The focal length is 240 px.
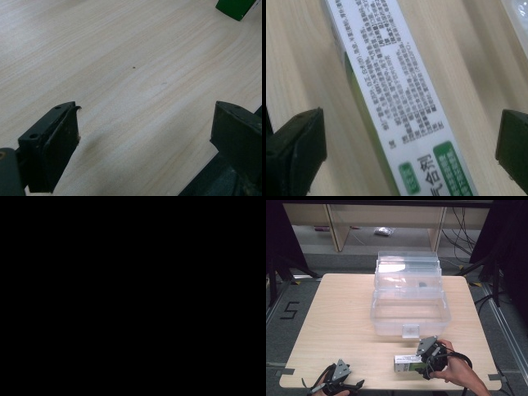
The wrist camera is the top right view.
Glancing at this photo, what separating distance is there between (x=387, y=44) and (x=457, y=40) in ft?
0.414

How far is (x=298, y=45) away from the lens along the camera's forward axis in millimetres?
180

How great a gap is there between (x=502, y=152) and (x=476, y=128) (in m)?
0.094

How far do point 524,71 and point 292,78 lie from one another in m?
0.191

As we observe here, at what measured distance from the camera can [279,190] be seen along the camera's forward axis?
6.2 cm

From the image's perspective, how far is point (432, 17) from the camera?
201 mm

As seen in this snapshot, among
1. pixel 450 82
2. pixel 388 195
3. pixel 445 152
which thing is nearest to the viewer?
pixel 445 152

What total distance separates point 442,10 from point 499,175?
5.65 inches

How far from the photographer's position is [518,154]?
0.287 feet

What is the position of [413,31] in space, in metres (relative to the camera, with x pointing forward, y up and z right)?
(0.196, 0.055, 0.013)

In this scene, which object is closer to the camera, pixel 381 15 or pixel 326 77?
pixel 381 15

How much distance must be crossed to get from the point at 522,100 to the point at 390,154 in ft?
0.523

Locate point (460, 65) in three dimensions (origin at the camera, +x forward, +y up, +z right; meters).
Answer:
(0.197, 0.027, 0.053)

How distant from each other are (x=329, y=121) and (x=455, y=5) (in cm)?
14.4

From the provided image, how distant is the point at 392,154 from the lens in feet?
0.276

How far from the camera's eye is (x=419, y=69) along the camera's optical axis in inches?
3.59

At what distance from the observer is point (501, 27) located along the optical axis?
21.0 centimetres

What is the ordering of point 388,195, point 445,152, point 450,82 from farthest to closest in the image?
point 450,82 > point 388,195 > point 445,152

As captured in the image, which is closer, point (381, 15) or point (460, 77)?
point (381, 15)

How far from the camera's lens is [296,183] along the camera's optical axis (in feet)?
0.228

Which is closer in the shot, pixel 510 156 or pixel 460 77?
pixel 510 156

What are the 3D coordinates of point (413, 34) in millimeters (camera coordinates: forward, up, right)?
(196, 52, 13)

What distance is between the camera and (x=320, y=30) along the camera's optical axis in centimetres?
18.5
